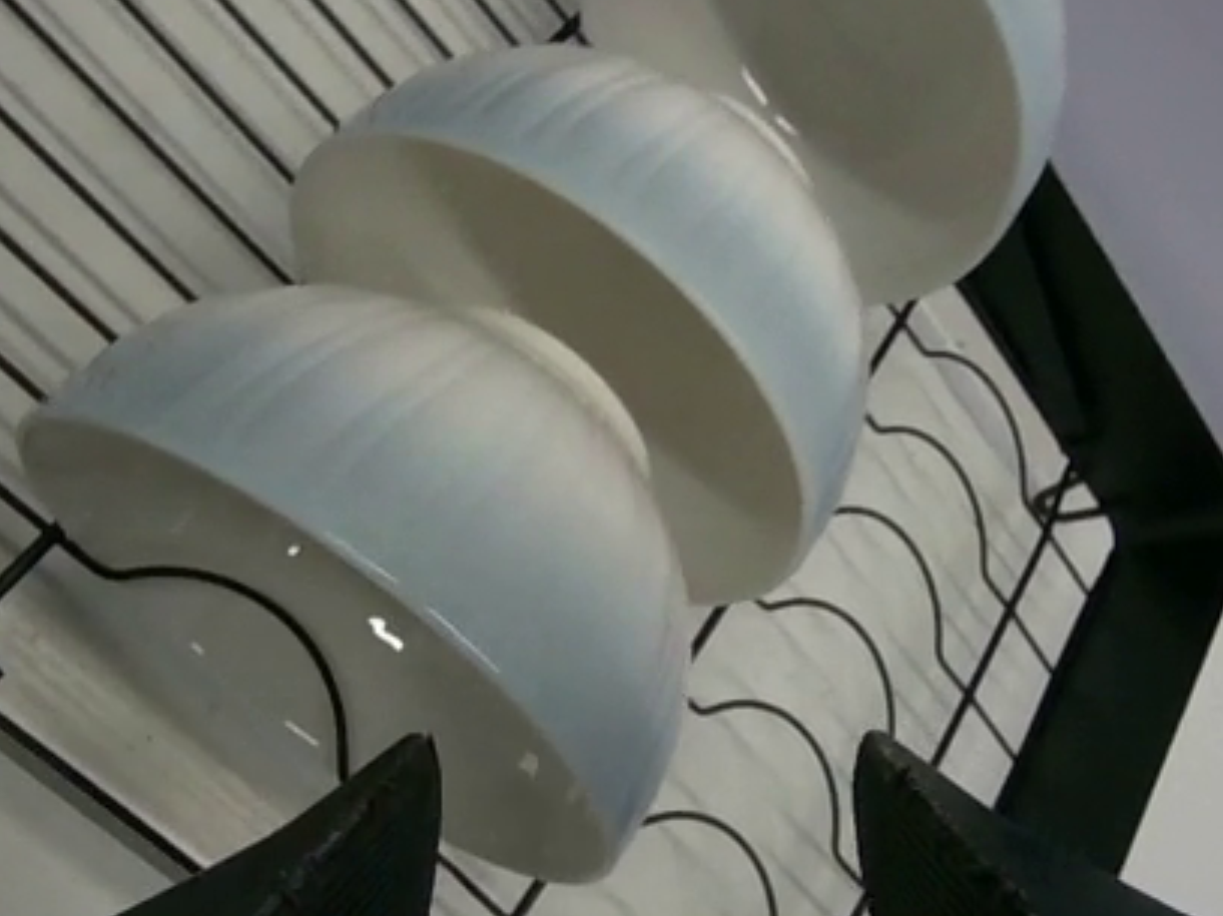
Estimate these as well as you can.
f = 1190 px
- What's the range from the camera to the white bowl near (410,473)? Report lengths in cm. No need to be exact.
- 16 cm
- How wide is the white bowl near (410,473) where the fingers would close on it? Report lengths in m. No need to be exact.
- 0.10 m
